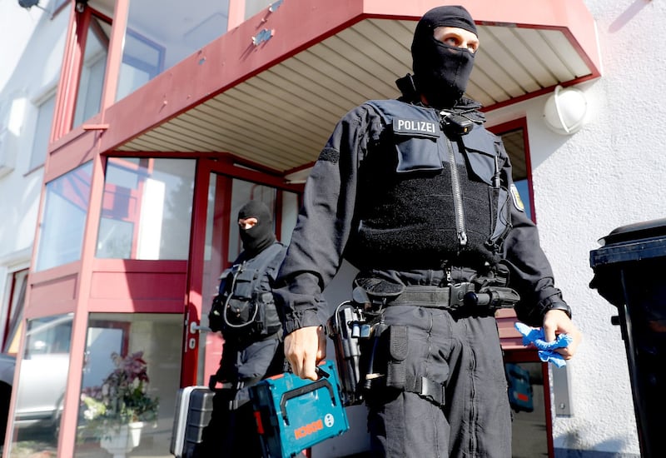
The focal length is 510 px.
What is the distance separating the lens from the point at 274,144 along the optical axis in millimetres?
4926

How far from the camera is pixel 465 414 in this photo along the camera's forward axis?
1365mm

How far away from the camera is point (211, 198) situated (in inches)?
203

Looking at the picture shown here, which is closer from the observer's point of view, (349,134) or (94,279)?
(349,134)

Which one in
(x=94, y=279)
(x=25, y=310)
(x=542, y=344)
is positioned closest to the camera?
(x=542, y=344)

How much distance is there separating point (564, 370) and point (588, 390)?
0.18m

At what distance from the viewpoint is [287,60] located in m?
3.47

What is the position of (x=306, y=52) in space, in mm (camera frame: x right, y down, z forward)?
(-174, -1177, 3363)

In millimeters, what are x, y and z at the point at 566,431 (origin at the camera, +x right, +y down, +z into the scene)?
(1530, 1328, 3312)

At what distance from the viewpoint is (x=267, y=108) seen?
420 centimetres

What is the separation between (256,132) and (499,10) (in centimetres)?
245

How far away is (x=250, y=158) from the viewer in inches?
208

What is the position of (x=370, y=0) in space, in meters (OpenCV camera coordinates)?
(0.22, -1.31, 2.90)

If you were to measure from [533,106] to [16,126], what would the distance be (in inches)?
330

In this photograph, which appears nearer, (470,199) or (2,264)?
(470,199)

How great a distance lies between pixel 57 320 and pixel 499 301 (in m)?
5.12

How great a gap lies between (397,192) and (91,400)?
4511 millimetres

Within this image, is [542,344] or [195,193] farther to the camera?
[195,193]

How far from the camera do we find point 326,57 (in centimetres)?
343

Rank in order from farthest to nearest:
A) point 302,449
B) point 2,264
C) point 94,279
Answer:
point 2,264 > point 94,279 > point 302,449

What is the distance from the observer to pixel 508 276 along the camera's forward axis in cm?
169

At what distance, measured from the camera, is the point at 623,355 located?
3137 millimetres

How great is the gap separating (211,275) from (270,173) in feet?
4.32
